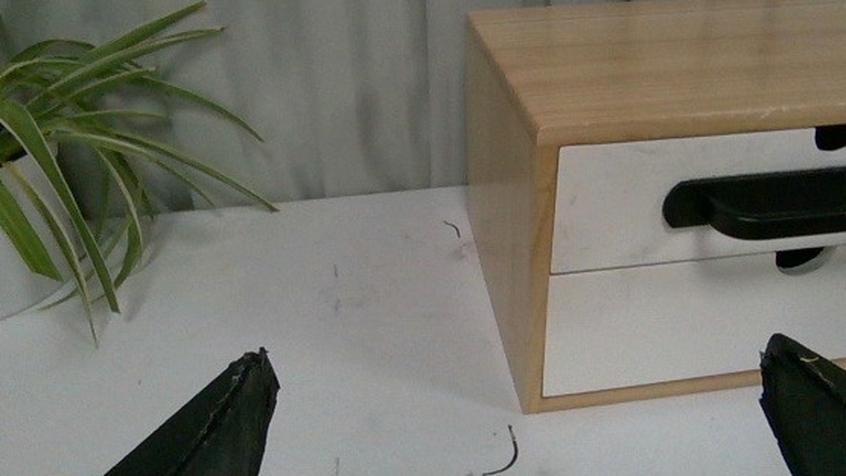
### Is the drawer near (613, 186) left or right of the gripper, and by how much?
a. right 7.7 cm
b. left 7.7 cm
a.

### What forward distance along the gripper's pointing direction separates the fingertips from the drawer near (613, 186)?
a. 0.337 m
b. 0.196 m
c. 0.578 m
b.

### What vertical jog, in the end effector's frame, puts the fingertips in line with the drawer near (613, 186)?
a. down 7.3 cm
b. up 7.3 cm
a.

